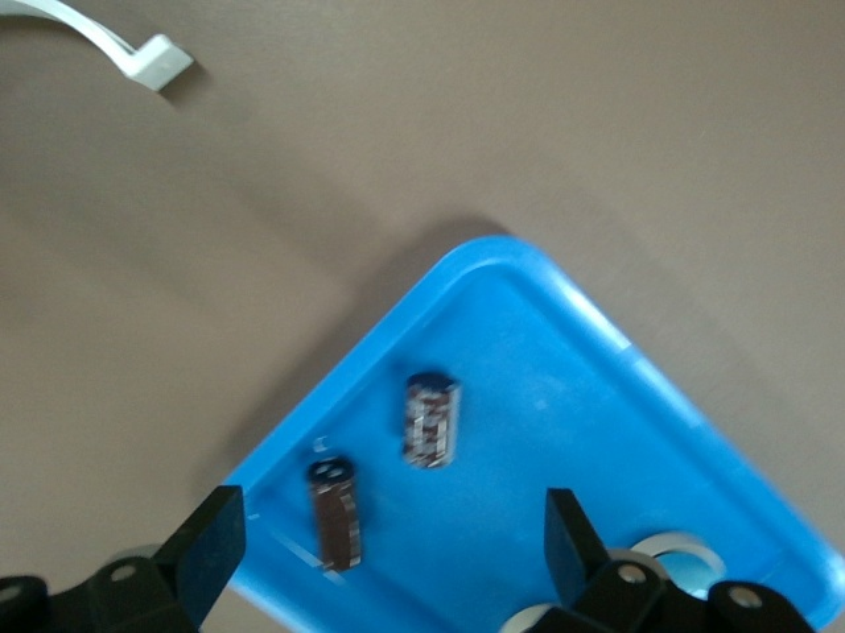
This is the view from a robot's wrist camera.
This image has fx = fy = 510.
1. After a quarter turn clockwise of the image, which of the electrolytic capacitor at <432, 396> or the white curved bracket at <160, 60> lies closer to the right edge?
the white curved bracket
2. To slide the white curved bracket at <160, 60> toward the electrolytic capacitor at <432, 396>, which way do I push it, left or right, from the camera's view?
right
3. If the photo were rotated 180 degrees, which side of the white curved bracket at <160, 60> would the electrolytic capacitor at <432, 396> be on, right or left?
left
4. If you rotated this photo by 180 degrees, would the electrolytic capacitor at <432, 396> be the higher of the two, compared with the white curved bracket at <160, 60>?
yes
